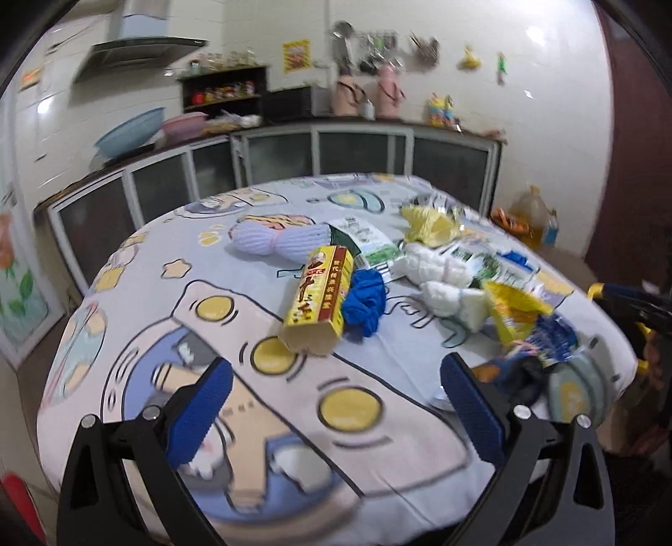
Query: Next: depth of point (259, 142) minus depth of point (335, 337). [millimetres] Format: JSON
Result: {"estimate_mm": 1347}
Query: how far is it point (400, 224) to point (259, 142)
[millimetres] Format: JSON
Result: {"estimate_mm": 1550}
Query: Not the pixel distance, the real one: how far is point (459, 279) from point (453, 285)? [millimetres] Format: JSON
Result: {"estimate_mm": 10}
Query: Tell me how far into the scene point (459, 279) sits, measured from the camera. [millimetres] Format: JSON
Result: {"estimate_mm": 280}
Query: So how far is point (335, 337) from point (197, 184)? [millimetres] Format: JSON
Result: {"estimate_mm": 1736}
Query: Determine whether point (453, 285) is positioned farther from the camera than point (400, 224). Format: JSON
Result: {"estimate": false}
